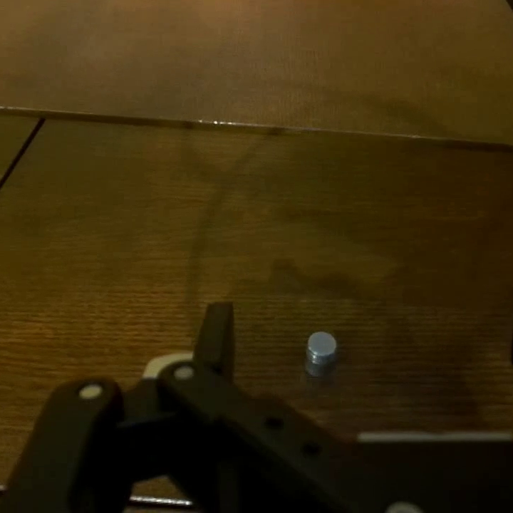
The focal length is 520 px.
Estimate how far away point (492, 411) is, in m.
0.205
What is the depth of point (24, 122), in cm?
32.2
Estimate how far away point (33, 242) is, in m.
0.256
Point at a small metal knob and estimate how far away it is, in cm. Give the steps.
Location: (320, 343)
Endpoints: (319, 376), (323, 332)
Size in pixels = √((323 - 319)² + (376 - 332)²) = 44 px
True size ≈ 1.8 cm
Distance from the camera = focal length × true size / size in pixels = 520 × 1.8 / 44 = 21.3 cm
